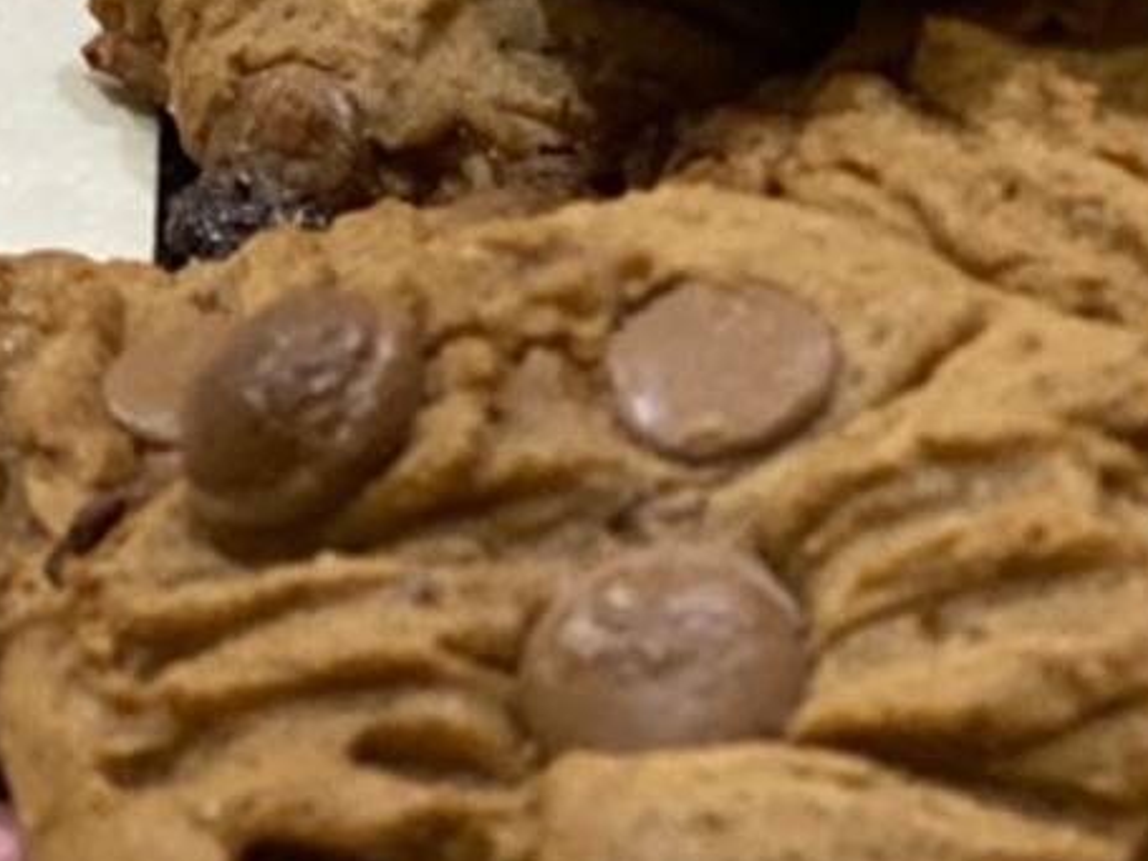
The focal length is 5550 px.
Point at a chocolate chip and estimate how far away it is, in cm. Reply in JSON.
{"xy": [667, 655], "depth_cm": 26.1}
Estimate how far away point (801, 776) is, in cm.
25.6
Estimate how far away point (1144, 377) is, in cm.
27.1
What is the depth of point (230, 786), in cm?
26.1
